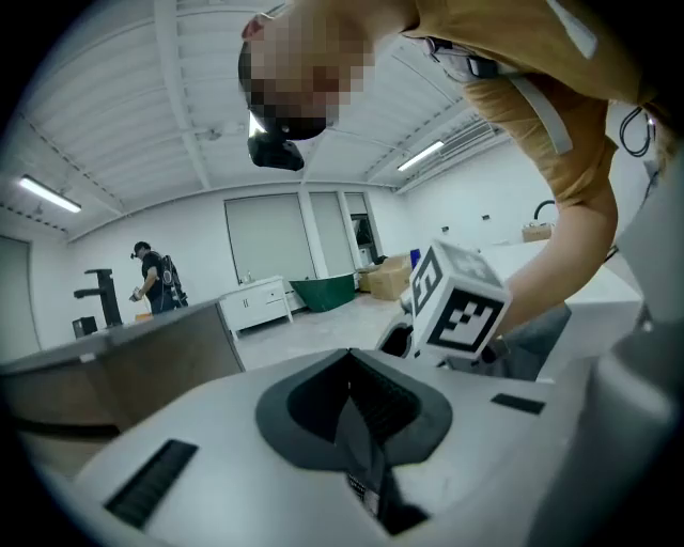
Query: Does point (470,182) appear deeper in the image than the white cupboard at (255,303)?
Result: yes
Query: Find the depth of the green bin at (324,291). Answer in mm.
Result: 2766 mm
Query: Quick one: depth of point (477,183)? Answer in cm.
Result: 291 cm
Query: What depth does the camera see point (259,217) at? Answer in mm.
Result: 2994 mm
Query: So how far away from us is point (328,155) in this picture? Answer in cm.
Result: 274 cm
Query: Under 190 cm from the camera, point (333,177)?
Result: no
